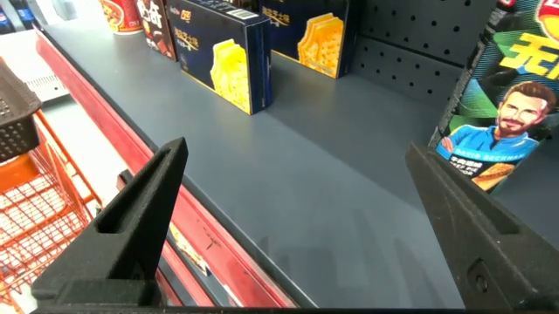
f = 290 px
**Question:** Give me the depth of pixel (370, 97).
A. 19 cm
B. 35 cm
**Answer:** B

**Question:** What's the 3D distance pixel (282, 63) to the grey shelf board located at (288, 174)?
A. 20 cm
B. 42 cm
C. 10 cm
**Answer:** A

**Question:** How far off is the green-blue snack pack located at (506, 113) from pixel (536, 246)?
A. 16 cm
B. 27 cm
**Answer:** A

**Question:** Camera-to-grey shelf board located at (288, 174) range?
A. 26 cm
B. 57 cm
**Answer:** A

